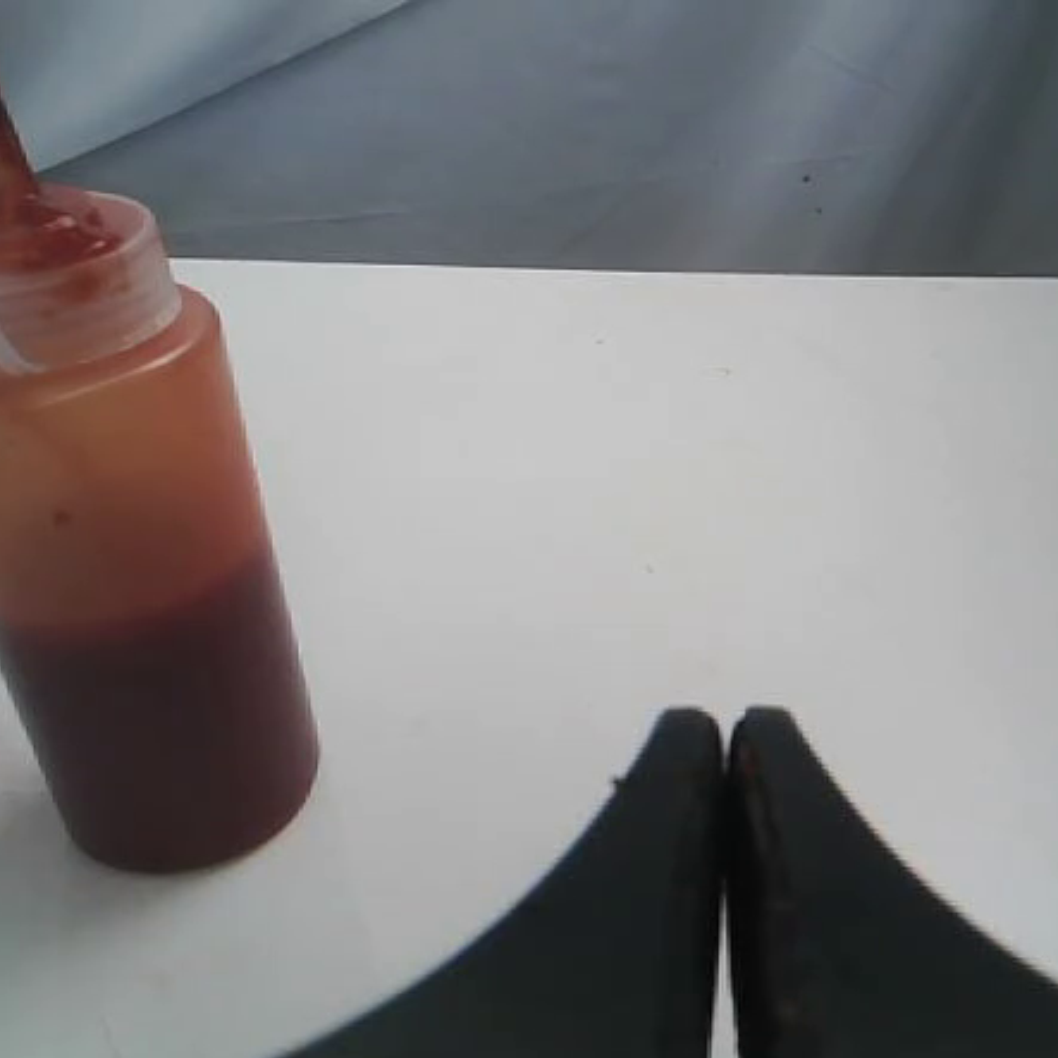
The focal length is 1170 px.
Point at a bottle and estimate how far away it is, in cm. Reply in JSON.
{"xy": [103, 524], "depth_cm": 27.0}
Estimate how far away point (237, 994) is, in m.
0.319
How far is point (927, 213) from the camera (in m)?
1.350
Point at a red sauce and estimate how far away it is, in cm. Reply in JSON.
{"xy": [168, 722], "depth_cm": 31.3}
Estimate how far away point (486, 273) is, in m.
0.709
